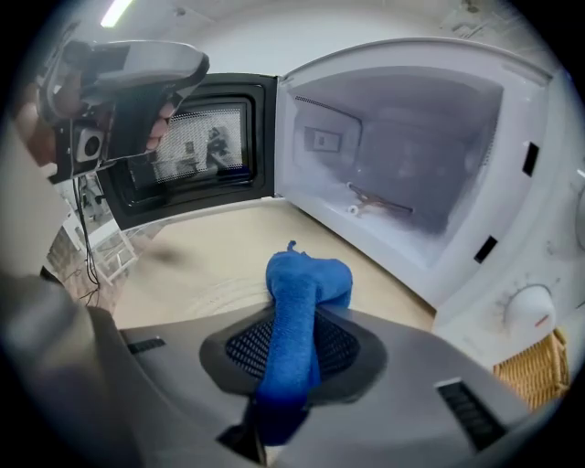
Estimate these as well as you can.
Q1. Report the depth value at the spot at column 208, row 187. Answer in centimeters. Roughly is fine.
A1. About 23 centimeters.

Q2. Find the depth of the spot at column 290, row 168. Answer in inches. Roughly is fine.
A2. About 10 inches.

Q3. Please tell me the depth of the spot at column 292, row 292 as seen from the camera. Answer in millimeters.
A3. About 89 millimeters.

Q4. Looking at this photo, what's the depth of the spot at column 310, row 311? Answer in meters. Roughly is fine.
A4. About 0.08 meters.

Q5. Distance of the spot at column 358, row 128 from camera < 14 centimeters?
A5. No.

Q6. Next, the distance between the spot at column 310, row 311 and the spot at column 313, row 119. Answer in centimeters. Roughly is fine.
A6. About 34 centimeters.

